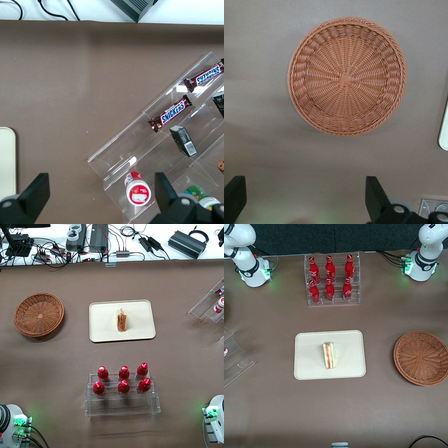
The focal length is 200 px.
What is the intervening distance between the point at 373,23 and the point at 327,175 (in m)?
0.448

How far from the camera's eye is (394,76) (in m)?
0.532

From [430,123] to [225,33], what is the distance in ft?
2.028

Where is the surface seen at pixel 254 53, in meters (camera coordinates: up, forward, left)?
(0.157, 0.532, 0.219)

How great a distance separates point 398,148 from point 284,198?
0.398m

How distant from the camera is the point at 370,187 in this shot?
0.435 feet

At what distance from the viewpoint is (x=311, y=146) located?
0.610 metres

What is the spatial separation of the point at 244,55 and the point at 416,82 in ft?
1.546

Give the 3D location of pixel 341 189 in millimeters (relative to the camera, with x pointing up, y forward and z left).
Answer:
(-250, 655, -17)

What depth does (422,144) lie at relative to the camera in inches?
24.60

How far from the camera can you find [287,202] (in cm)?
65.9

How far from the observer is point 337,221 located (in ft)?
2.252

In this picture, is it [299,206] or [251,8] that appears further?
[299,206]

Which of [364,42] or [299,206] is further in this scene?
[299,206]

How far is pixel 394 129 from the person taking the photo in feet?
1.996

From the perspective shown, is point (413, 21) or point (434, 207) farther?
point (434, 207)

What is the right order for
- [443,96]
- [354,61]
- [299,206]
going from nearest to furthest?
[354,61]
[443,96]
[299,206]

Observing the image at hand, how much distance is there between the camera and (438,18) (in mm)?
534

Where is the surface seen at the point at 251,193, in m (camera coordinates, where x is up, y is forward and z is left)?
(-0.268, 0.645, 0.276)

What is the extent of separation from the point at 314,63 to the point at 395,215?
48.1cm

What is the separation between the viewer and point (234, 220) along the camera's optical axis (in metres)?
0.123

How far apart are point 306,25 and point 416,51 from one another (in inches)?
11.71

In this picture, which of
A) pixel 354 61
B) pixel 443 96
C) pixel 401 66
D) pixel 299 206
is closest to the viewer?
pixel 401 66
